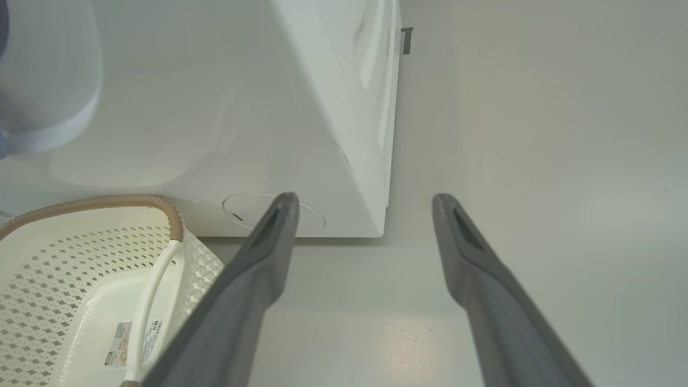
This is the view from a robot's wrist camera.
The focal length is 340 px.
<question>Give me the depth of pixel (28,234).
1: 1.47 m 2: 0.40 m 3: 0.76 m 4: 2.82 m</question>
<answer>2</answer>
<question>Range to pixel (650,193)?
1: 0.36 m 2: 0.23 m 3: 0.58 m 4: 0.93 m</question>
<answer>1</answer>
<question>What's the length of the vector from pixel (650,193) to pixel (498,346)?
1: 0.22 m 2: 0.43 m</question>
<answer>2</answer>
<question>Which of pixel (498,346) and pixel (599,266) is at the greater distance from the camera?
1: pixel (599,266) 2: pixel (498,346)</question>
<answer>1</answer>
